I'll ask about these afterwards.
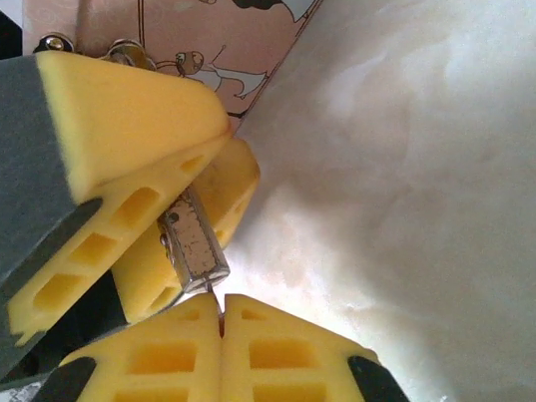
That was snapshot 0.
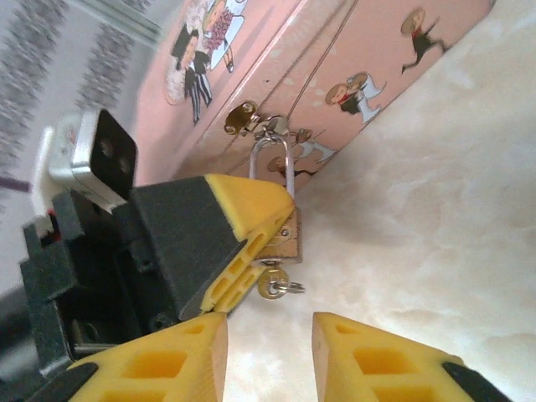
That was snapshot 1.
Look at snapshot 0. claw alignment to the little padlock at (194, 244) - Left: 0.6 centimeters, up: 1.7 centimeters
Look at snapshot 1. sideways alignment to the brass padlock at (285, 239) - Right: 0.7 centimeters
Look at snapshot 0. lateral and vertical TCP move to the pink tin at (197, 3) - Left: 0.6 centimeters, up: 6.5 centimeters
